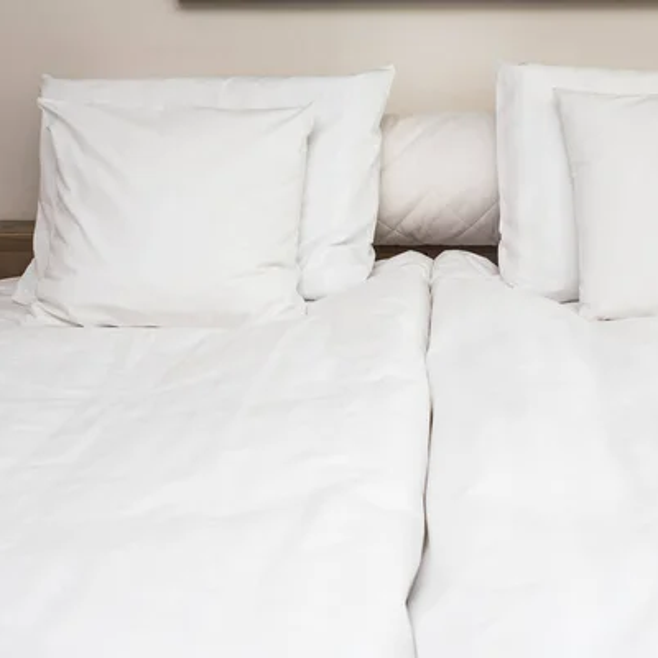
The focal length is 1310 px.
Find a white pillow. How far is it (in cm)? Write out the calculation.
Pixel: (328, 160)
Edges: (41, 134), (377, 173)
Size in the image = √((377 - 41)² + (173 - 134)²) = 338 px
Physical size ≈ 66.0 cm
Distance from the camera = focal length · physical size / size in the image = 1310 · 66.0 / 338 = 255.8 cm
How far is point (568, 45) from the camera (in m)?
2.85
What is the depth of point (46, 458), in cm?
195.8
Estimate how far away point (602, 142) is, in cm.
241.8
